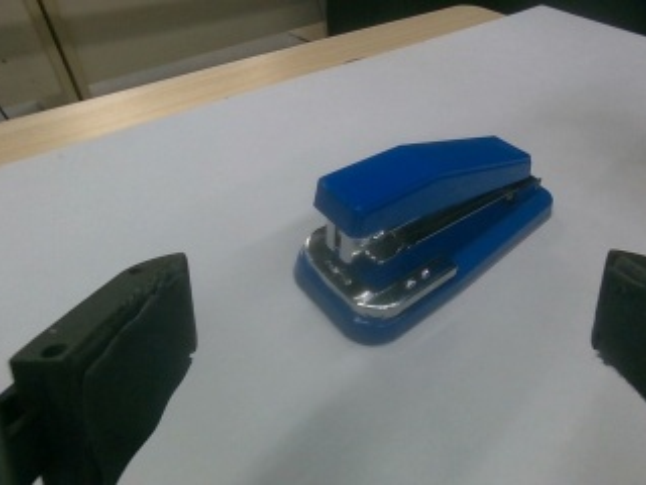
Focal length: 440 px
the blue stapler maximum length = 11 centimeters
